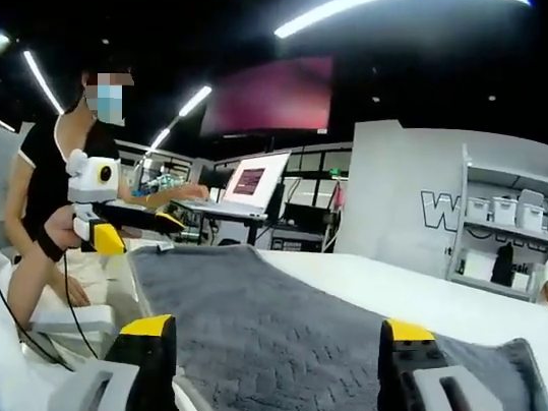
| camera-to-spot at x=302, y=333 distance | 21 cm. |
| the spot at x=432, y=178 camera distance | 191 cm. |
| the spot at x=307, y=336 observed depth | 20 cm. |
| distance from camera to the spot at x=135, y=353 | 6 cm. |
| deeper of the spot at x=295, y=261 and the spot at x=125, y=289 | The spot at x=295, y=261. |
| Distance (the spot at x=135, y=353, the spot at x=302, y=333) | 19 cm. |
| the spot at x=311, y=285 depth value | 35 cm. |
